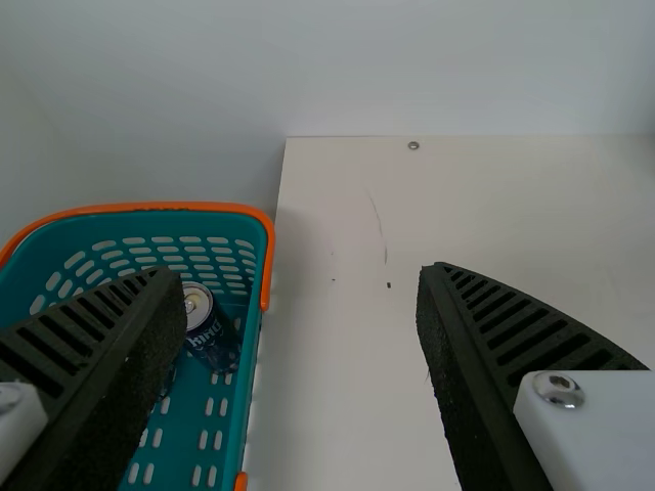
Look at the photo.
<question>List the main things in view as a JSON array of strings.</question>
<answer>["basket", "can", "white table", "wall", "gripper fingers"]</answer>
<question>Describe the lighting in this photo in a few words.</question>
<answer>Soft, dim and fairly even</answer>
<question>Which of the two, pixel [499, 104] or pixel [293, 385], is further from the camera?</question>
<answer>pixel [499, 104]</answer>
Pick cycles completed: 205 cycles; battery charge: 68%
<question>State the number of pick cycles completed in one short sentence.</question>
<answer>205 pick cycles have been completed.</answer>
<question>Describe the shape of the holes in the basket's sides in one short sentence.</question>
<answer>The holes are elongated slots with rounded ends.</answer>
<question>I want to know how far the can @ [214, 338] is from the camera. (in centimeters) Roughly is fine. Write numbers in words.</question>
<answer>forty-two centimetres</answer>
<question>is pixel [473, 263] behind pixel [124, 385] depth-wise
True or false?</question>
<answer>true</answer>
